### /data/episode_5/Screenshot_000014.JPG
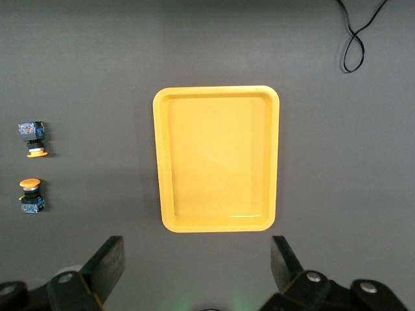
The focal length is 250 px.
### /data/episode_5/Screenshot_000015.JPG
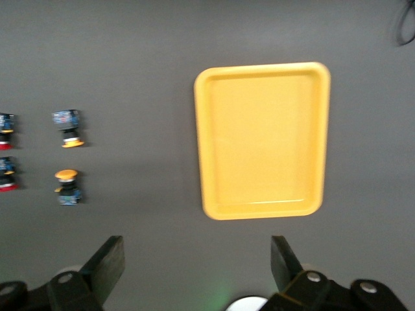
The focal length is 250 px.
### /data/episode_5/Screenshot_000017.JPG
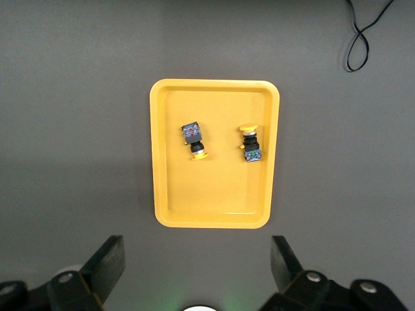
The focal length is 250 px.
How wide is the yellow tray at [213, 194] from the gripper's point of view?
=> 26.7 centimeters
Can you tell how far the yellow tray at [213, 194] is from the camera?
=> 59.8 centimeters
